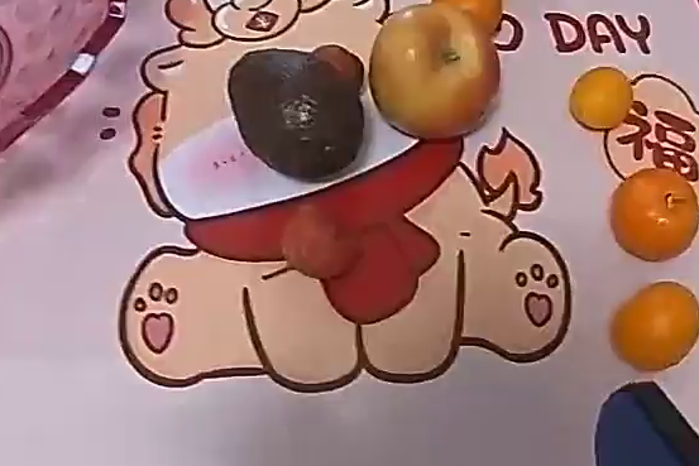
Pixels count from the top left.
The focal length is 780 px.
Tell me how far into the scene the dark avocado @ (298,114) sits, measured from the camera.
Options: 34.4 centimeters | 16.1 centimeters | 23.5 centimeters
34.4 centimeters
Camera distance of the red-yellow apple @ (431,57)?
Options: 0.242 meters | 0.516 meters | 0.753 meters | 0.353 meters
0.353 meters
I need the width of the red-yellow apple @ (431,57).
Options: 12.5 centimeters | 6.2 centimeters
6.2 centimeters
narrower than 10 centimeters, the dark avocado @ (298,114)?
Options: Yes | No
Yes
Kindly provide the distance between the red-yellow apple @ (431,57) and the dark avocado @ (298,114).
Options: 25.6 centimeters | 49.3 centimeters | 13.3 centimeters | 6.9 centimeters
6.9 centimeters
